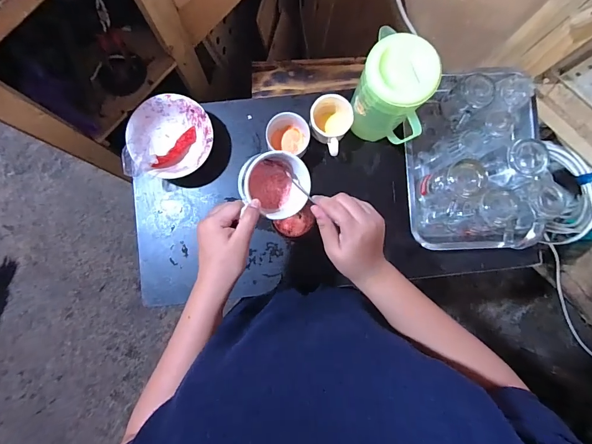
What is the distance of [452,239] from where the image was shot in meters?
0.695

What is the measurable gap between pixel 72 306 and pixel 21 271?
0.782 ft

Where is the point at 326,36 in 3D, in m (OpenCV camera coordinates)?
(0.092, -0.573, 1.088)

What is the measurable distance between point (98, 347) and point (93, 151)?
3.082 ft

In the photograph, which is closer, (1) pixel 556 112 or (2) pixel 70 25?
(2) pixel 70 25

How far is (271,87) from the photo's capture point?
2.673 feet

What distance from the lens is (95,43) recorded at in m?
0.662

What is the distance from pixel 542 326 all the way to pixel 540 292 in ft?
0.441

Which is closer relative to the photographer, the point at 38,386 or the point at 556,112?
the point at 556,112

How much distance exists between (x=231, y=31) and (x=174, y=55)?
27.9 cm

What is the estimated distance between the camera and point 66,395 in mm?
1283

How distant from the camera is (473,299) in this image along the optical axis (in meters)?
1.408

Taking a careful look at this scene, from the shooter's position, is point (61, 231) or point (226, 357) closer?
point (226, 357)

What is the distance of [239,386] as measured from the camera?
0.308 meters

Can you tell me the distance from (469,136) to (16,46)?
0.795 m

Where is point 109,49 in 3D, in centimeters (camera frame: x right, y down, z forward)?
(-36.3, -33.5, 67.0)

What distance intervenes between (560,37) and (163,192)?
2.568 feet

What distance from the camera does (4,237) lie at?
1.277 meters

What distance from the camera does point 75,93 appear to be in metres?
0.682

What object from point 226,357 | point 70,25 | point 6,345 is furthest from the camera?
point 6,345

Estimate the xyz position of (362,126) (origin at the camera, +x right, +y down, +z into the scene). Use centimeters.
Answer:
(12.0, -17.3, 63.9)

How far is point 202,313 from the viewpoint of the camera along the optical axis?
41.1 centimetres

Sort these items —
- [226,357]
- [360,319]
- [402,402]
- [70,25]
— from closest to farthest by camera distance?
1. [402,402]
2. [226,357]
3. [360,319]
4. [70,25]
